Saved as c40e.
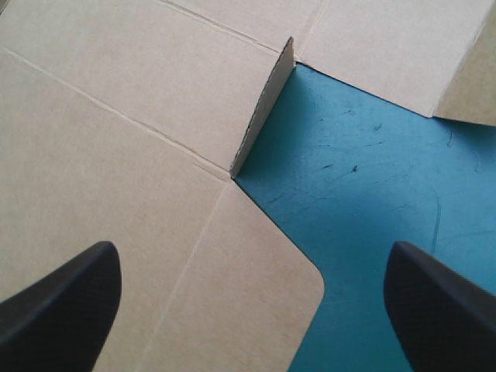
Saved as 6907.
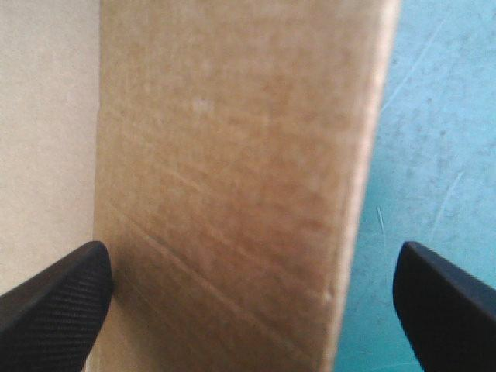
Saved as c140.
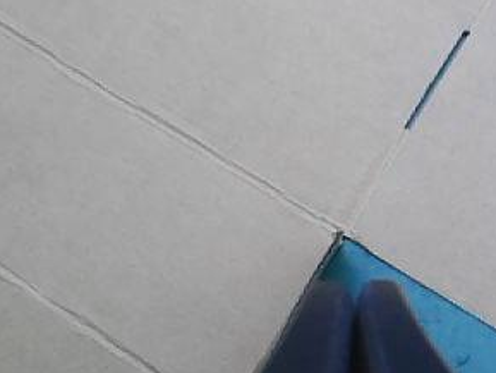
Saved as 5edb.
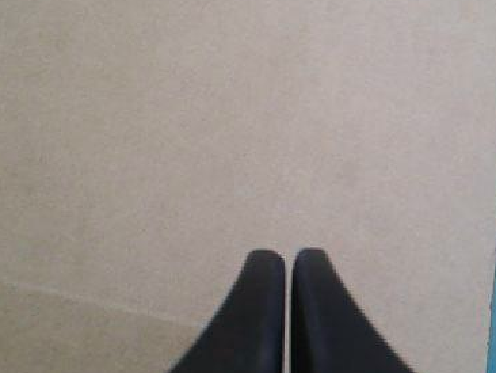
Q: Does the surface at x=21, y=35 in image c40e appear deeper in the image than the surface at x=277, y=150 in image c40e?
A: Yep.
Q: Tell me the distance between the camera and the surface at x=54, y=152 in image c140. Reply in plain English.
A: Seen from the camera, the surface at x=54, y=152 in image c140 lies at a depth of 445 mm.
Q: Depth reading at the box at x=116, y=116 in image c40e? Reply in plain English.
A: The distance from the camera to the box at x=116, y=116 in image c40e is 321 mm.
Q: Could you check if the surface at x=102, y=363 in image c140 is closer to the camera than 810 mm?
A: Yep.
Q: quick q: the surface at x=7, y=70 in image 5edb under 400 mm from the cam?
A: Yep.
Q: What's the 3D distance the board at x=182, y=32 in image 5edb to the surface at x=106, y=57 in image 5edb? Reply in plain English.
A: Measured point to point, the board at x=182, y=32 in image 5edb and the surface at x=106, y=57 in image 5edb are 39 mm apart.
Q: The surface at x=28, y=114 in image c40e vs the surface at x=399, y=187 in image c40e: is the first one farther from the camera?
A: Yep.
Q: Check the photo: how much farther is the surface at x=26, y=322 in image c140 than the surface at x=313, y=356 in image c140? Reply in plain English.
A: The surface at x=26, y=322 in image c140 is more remote from the camera than the surface at x=313, y=356 in image c140 by 325 mm.
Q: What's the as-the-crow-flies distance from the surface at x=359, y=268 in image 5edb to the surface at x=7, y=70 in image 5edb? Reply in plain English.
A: The real-world distance between the surface at x=359, y=268 in image 5edb and the surface at x=7, y=70 in image 5edb is approximately 187 mm.
